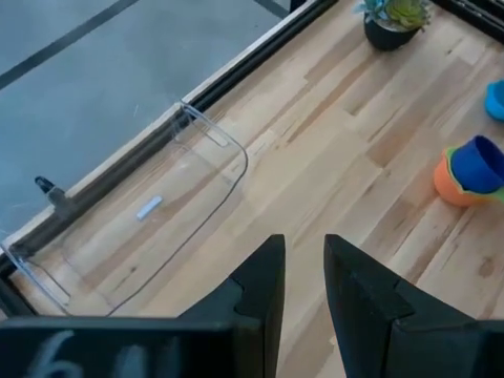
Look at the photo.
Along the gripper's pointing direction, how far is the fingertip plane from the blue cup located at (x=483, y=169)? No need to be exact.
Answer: 0.32 m.
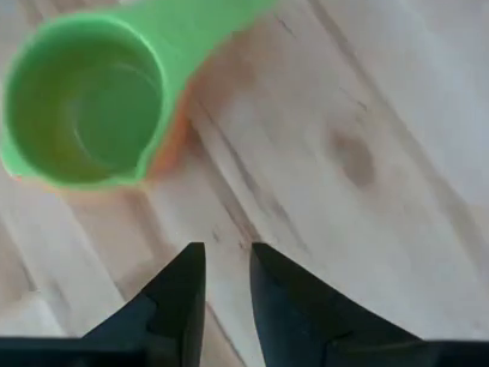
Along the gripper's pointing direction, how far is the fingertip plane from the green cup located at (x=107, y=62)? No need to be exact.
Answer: 0.12 m.
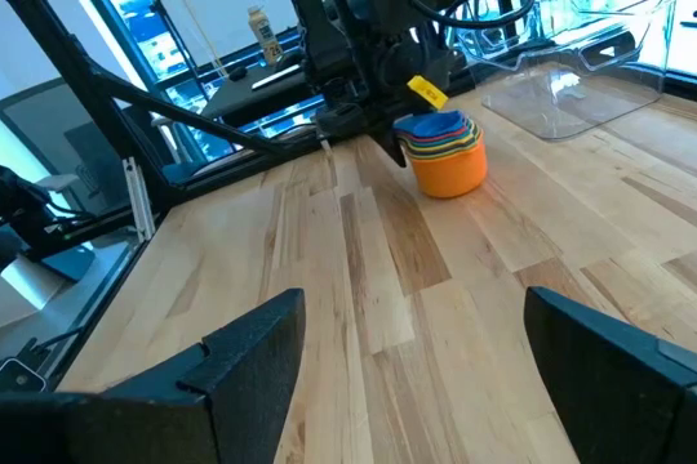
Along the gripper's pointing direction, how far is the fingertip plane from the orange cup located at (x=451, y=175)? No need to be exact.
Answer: 0.34 m.
